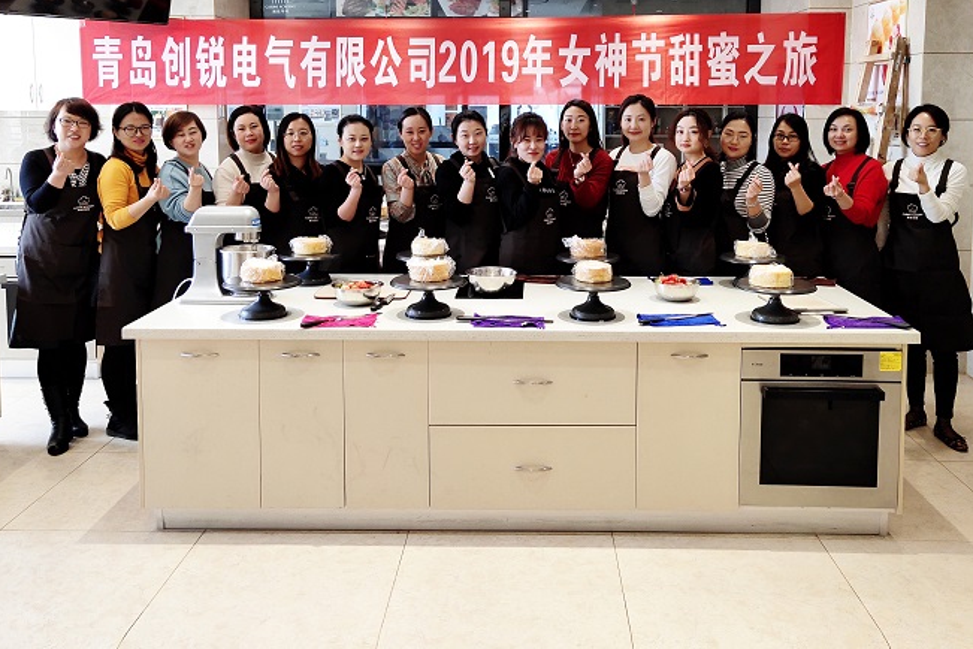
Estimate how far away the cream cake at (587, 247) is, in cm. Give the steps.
Endpoints: (567, 247), (605, 244)
True size ≈ 18.1 cm
Size in pixels = √((605 − 567)² + (247 − 244)²) = 38 px
Focal length ≈ 1000 px
Depth = focal length × true size / size in pixels = 1000 × 18.1 / 38 = 476.3 cm
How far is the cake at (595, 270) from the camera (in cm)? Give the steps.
Endpoints: (572, 272), (612, 272)
True size ≈ 16.1 cm
Size in pixels = 612 − 572 = 40 px
Depth = focal length × true size / size in pixels = 1000 × 16.1 / 40 = 402.5 cm
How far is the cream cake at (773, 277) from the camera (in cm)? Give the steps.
Endpoints: (747, 276), (793, 276)
True size ≈ 17.9 cm
Size in pixels = 793 − 747 = 46 px
Depth = focal length × true size / size in pixels = 1000 × 17.9 / 46 = 389.1 cm
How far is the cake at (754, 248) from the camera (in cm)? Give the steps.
Endpoints: (734, 250), (774, 250)
True size ≈ 18.6 cm
Size in pixels = 774 − 734 = 40 px
Depth = focal length × true size / size in pixels = 1000 × 18.6 / 40 = 465.0 cm
